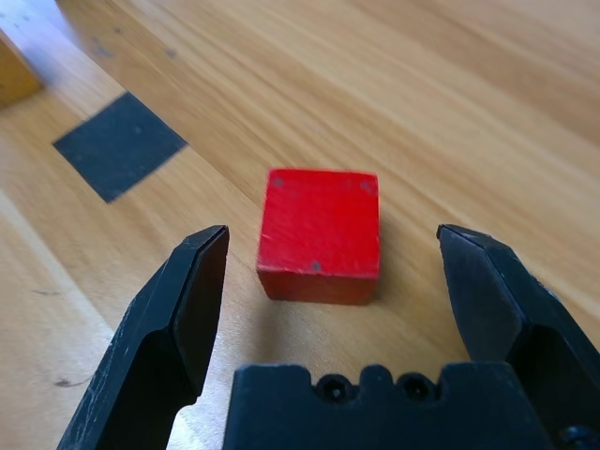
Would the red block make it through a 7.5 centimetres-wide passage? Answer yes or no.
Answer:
yes
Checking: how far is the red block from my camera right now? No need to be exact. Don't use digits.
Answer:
twelve centimetres
